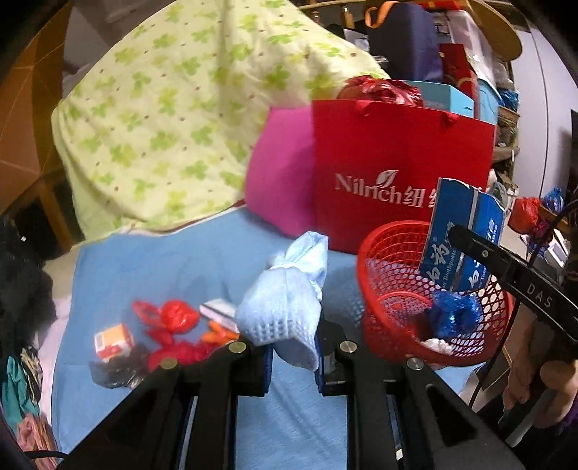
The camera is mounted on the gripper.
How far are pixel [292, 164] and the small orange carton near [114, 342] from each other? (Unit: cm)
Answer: Around 53.5 centimetres, point to point.
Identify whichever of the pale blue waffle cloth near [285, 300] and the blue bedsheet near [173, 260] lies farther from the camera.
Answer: That's the blue bedsheet.
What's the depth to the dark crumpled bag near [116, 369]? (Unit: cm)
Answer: 21.8 centimetres.
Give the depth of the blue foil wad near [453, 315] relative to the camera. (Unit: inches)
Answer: Roughly 9.4 inches.
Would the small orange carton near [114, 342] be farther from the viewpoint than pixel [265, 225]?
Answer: No
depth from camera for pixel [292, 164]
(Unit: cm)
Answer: It's 49.7 centimetres away.
